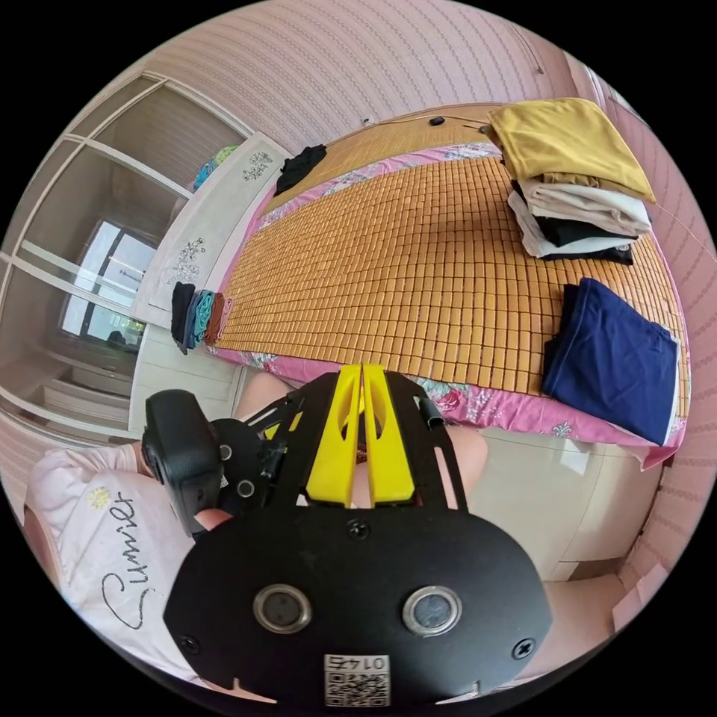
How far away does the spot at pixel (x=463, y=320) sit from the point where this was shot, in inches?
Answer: About 17.6 inches from the camera.
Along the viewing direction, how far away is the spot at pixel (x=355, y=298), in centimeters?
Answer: Roughly 62.8 centimeters.
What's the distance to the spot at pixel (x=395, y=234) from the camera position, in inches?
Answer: Roughly 24.2 inches from the viewpoint.
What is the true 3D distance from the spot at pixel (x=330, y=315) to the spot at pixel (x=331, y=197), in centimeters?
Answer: I get 77.6 centimeters.
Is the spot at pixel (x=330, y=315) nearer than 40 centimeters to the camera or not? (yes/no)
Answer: no
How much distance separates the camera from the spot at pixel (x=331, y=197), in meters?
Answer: Estimated at 0.901 meters.
